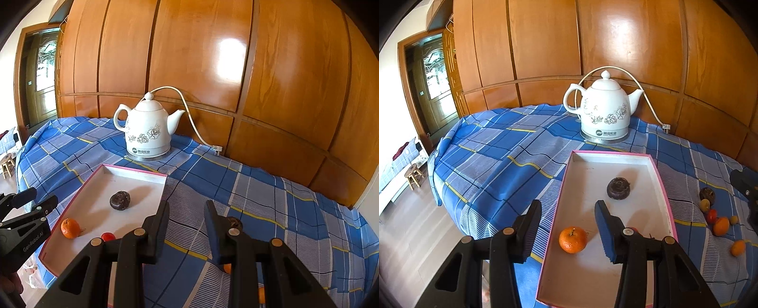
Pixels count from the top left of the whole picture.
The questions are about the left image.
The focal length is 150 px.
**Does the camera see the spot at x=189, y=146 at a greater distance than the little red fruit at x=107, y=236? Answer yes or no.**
Yes.

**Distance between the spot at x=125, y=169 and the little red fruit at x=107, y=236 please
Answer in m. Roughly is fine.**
Between the spot at x=125, y=169 and the little red fruit at x=107, y=236, the distance is 0.19 meters.

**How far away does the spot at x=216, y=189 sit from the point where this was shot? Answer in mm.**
From the lens, the spot at x=216, y=189 is about 375 millimeters away.

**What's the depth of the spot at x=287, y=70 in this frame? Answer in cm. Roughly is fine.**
The spot at x=287, y=70 has a depth from the camera of 30 centimeters.

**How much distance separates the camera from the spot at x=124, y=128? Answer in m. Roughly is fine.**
The spot at x=124, y=128 has a depth from the camera of 0.44 meters.

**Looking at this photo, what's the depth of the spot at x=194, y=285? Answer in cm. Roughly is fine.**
From the lens, the spot at x=194, y=285 is about 17 centimeters away.

